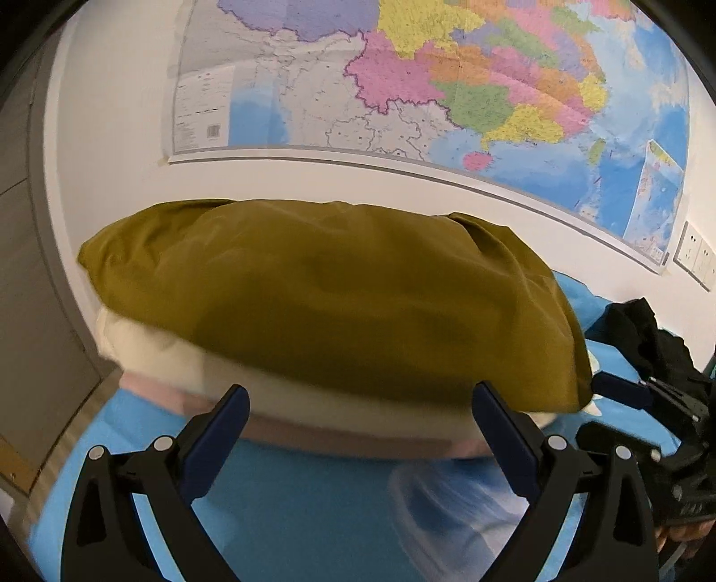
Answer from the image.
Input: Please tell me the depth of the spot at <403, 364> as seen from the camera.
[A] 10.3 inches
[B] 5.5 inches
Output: B
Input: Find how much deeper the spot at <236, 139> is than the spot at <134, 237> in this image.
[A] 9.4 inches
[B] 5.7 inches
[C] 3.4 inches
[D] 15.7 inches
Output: B
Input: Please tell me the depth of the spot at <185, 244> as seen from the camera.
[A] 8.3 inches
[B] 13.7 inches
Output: A
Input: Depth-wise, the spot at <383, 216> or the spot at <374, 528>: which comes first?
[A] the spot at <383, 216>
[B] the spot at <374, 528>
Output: B
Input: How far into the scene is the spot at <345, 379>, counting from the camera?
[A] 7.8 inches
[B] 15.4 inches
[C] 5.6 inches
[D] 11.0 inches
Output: C
